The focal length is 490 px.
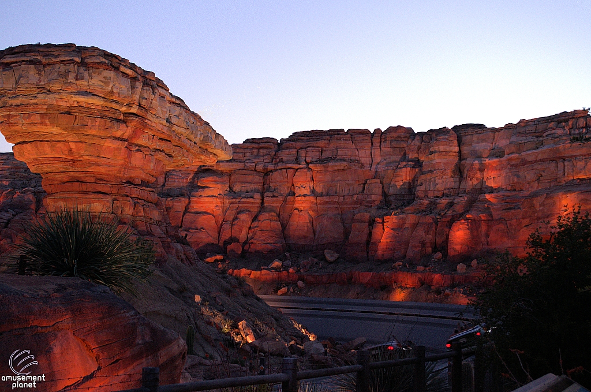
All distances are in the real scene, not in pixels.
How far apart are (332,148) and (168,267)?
35286 mm

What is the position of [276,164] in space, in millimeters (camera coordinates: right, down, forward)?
(-1894, -3205, 49250)

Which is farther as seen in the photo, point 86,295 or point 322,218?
point 322,218

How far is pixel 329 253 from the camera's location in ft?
140

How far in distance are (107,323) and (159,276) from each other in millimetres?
8067

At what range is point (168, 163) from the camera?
16.5m

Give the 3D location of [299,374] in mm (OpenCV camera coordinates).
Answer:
(46, 1881, 5145)

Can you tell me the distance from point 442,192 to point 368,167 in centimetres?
822

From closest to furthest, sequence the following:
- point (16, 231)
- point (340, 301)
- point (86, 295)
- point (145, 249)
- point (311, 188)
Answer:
point (86, 295)
point (145, 249)
point (16, 231)
point (340, 301)
point (311, 188)

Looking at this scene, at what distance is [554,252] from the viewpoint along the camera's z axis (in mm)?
8438

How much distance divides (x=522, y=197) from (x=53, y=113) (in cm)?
3325

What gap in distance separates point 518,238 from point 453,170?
9.15 metres

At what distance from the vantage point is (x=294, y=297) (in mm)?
34906

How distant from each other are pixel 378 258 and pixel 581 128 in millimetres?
18319

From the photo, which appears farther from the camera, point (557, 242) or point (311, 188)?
point (311, 188)

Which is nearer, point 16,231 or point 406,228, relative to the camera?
point 16,231

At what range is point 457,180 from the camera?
41.2 m

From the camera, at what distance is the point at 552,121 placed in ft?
128

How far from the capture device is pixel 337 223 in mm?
44906

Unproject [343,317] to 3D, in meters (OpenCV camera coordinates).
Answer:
(2.64, 6.72, 27.05)

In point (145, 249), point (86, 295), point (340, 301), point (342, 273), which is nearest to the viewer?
point (86, 295)

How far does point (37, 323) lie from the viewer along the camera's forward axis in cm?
507

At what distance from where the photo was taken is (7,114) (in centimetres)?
1309
